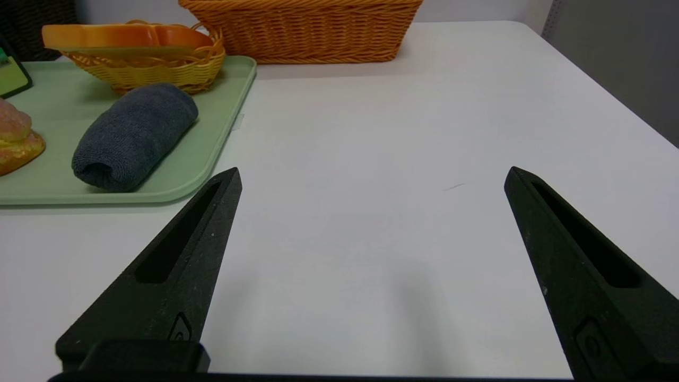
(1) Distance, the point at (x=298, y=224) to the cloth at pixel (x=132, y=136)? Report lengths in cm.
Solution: 14.4 cm
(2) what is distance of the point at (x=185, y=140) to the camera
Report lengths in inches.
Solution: 12.7 in
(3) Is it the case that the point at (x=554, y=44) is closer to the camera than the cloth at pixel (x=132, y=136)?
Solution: nope
